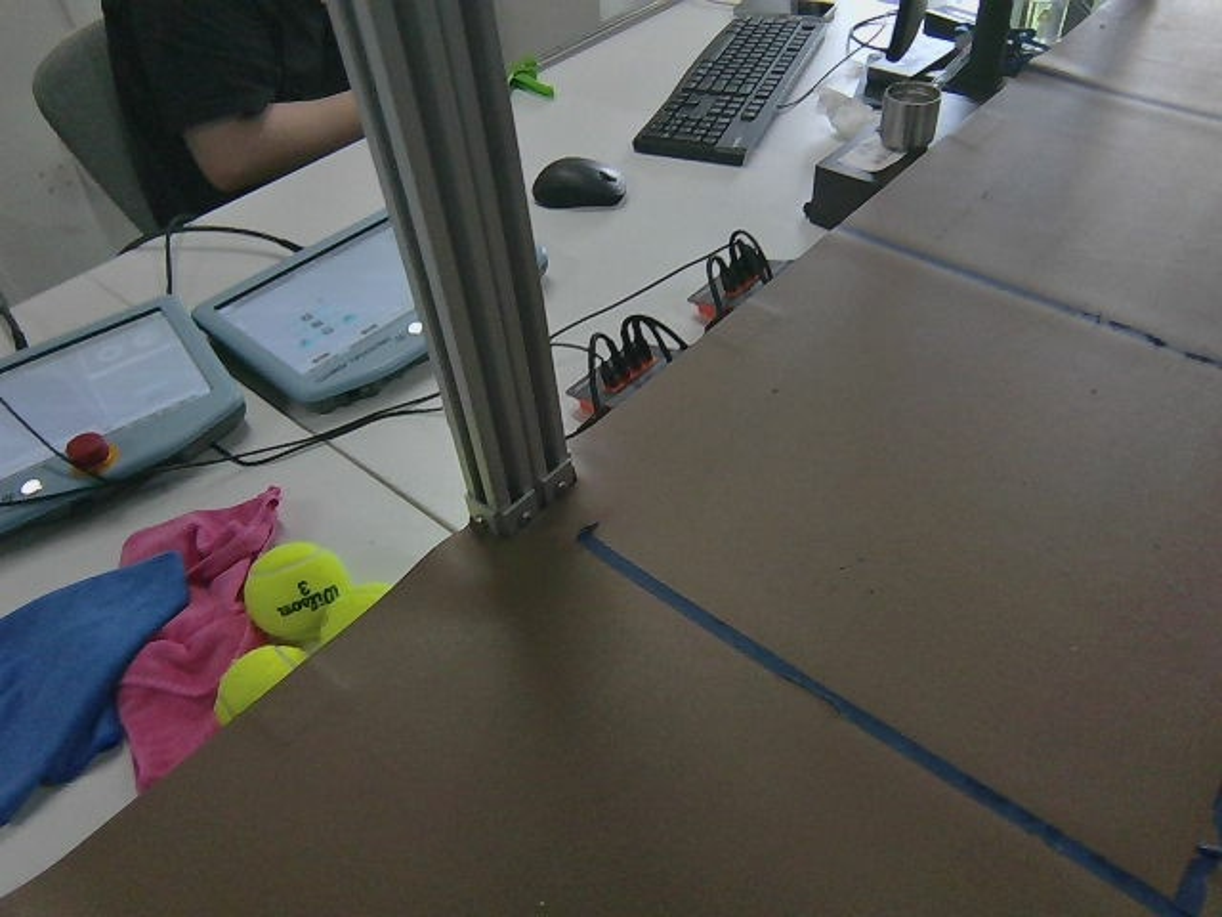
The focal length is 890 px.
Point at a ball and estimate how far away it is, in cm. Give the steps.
Position in the image: (291, 591)
Edges: (263, 631), (320, 547)
Span in the image = sqrt((320 - 263)^2 + (631 - 547)^2) = 102 px
Physical span: about 6.7 cm
Depth = focal length * physical span / span in the image = 890 * 6.7 / 102 = 58.5 cm
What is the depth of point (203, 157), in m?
1.16
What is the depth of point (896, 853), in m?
0.40
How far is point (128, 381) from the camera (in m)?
0.80
